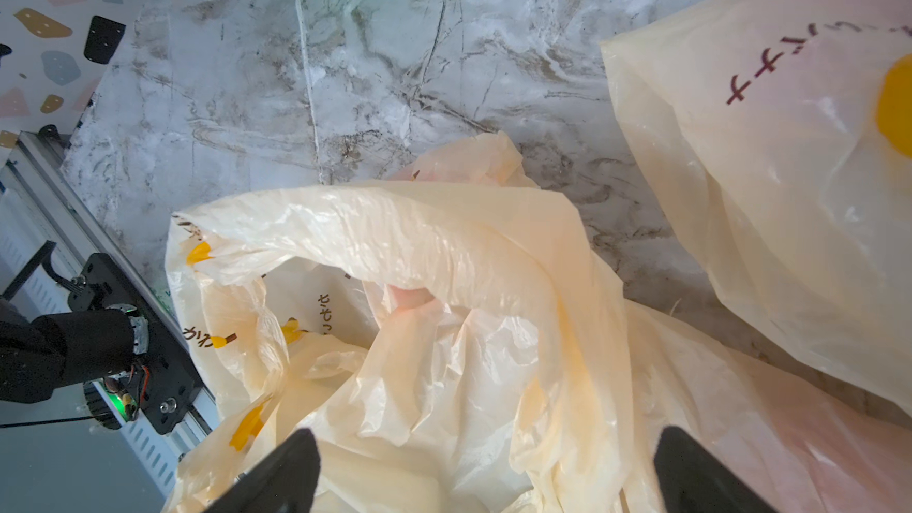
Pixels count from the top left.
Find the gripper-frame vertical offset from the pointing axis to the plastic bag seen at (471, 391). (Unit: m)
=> Shift 0.089 m down.
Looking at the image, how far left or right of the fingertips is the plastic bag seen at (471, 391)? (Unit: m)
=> 0.013 m to the left, roughly.
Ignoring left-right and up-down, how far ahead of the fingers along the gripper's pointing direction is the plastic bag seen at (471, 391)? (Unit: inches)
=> Around 3.9 in forward.
